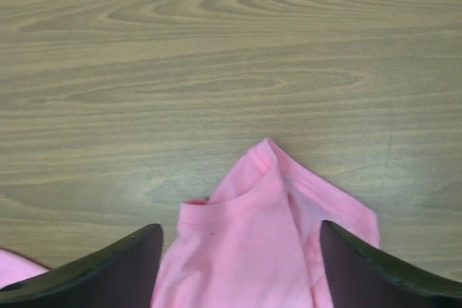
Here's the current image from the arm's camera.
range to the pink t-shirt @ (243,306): 28 centimetres
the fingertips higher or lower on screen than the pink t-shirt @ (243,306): higher
